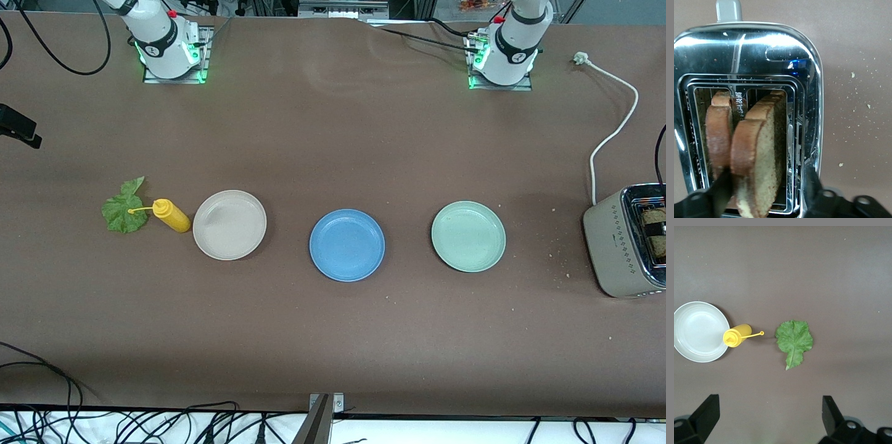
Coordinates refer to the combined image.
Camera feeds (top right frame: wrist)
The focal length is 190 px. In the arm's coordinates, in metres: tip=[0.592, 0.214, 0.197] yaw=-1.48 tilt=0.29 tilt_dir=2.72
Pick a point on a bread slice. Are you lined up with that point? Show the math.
Bread slice: at (760, 155)
Spot straight below the gripper: (769, 174)
Error right in the picture ≈ -0.003 m
Error up in the picture ≈ 0.032 m
Picture right, in the arm's axes = (cos(yaw), sin(yaw)) = (cos(-1.48), sin(-1.48)) = (0.091, -0.996)
Picture up, in the arm's axes = (-sin(yaw), cos(yaw)) = (0.996, 0.091)
Move = error right × picture right + error up × picture up = -0.003 × (0.091, -0.996) + 0.032 × (0.996, 0.091) = (0.032, 0.006) m
New position = tip + move = (0.592, 0.214) + (0.032, 0.006) = (0.624, 0.220) m
Distance to move = √(0.032² + 0.006²) = 0.033 m
Lined up (within 0.02 m)? 0.033 ≥ 0.02, so no
